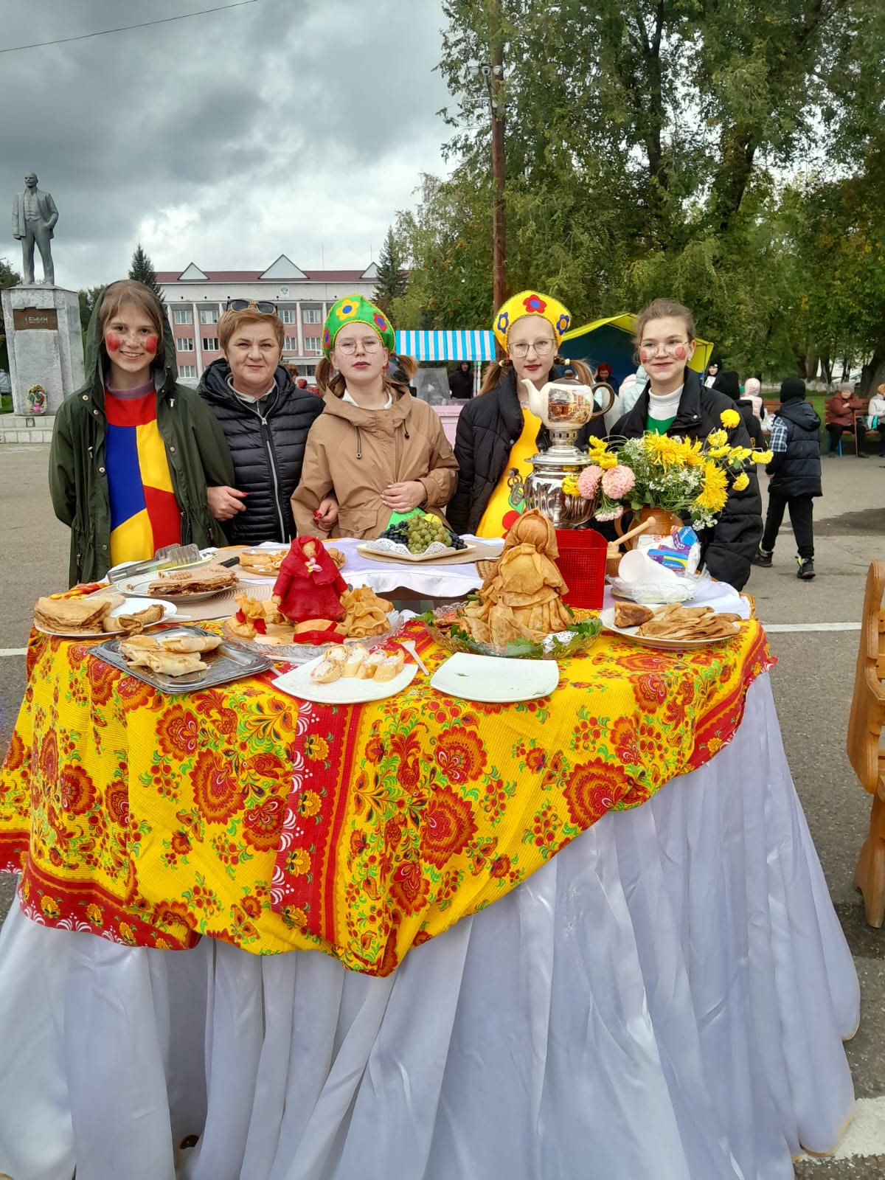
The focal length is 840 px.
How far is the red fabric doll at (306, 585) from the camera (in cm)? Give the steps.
Edge pixels: (309, 536), (309, 620)
Physical size ≈ 22.0 cm
Size in pixels = 620 - 536 = 84 px
Distance from the camera = focal length × physical size / size in pixels = 840 × 22.0 / 84 = 220.0 cm
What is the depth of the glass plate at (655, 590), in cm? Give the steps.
Edge pixels: (610, 587), (711, 587)
Physical size ≈ 27.8 cm
Size in pixels = 711 - 610 = 101 px
Distance from the camera = focal length × physical size / size in pixels = 840 × 27.8 / 101 = 231.2 cm
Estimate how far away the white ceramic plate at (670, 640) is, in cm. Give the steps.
Edge pixels: (602, 625), (741, 628)
Physical size ≈ 32.4 cm
Size in pixels = √((741 - 602)² + (628 - 625)²) = 139 px
Distance from the camera = focal length × physical size / size in pixels = 840 × 32.4 / 139 = 195.8 cm
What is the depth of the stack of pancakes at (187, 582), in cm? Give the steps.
Edge pixels: (149, 583), (237, 577)
Physical size ≈ 26.2 cm
Size in pixels = √((237 - 149)² + (583 - 577)²) = 88 px
Distance from the camera = focal length × physical size / size in pixels = 840 × 26.2 / 88 = 250.1 cm
